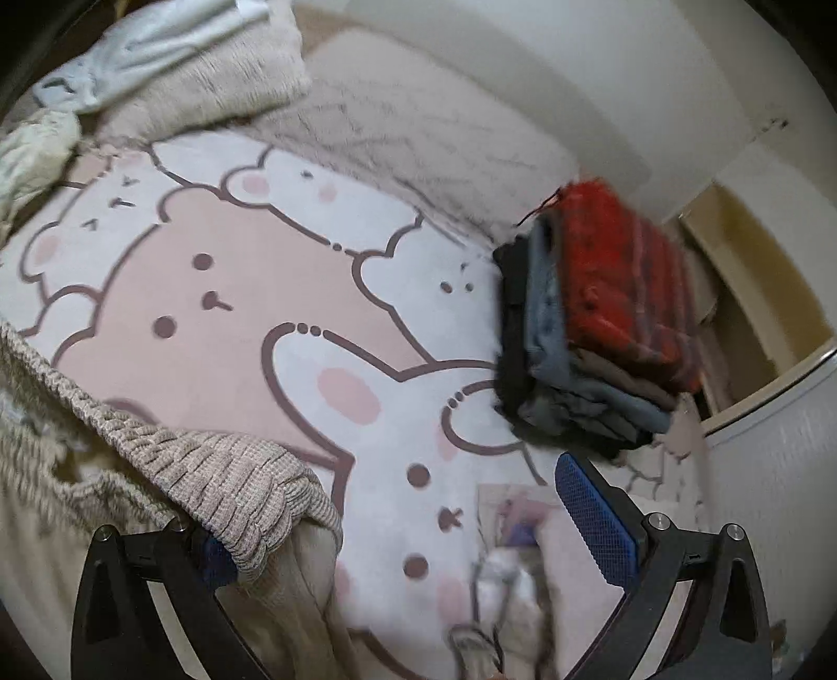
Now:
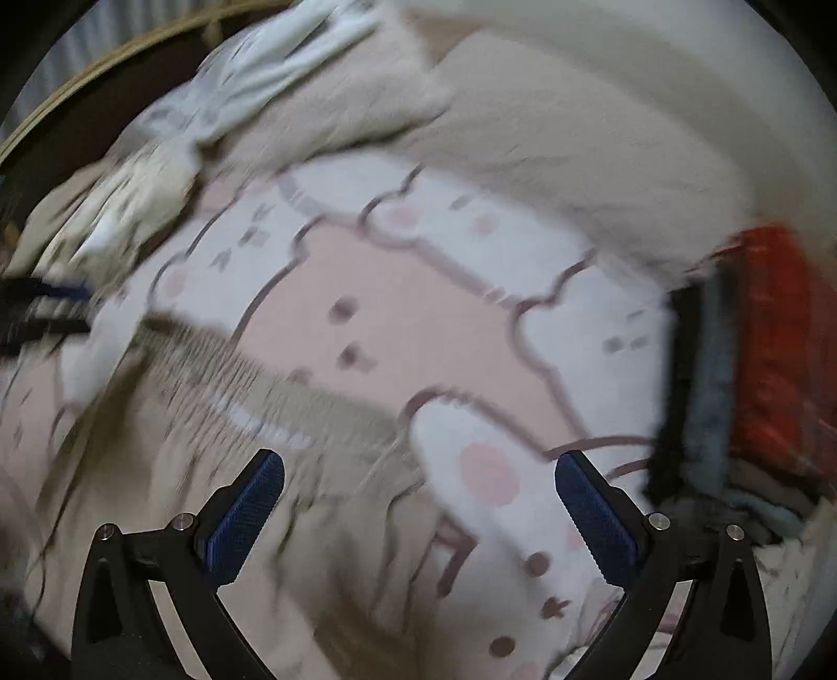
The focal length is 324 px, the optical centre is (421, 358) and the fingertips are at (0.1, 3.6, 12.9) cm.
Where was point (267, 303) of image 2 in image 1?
[133, 260]
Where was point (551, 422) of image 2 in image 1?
[399, 349]
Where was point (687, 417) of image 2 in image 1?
[525, 328]
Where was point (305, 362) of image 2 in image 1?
[168, 309]
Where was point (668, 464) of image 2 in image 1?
[514, 371]
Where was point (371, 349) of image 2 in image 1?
[227, 297]
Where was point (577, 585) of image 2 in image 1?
[462, 491]
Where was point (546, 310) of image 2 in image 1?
[385, 260]
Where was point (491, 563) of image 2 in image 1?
[375, 481]
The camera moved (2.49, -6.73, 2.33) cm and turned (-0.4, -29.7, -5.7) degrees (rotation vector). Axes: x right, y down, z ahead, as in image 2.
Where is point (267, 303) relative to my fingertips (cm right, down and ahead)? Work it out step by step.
Match in image 1: (133, 260)
Lens distortion: too large to triangulate
Depth by eye: about 31.0 cm
Right of the camera: about -16.3 cm
Down from the camera: about -5.8 cm
Offset = (right, down, depth) - fingertips = (-16.3, -5.8, 31.0) - (0.1, 3.6, 12.9) = (-16.4, -9.4, 18.1) cm
Would closing now pinch that exact spot? no
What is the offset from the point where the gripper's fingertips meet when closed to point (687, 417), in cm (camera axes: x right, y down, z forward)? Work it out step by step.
Match in image 1: (525, 328)
Lens distortion: too large to triangulate
Depth by eye: about 22.5 cm
Right of the camera: about 25.1 cm
Down from the camera: about 5.6 cm
Offset = (right, down, depth) - fingertips = (25.1, 5.6, 22.5) - (0.1, 3.6, 12.9) = (25.0, 2.0, 9.6) cm
Would closing now pinch that exact spot? no
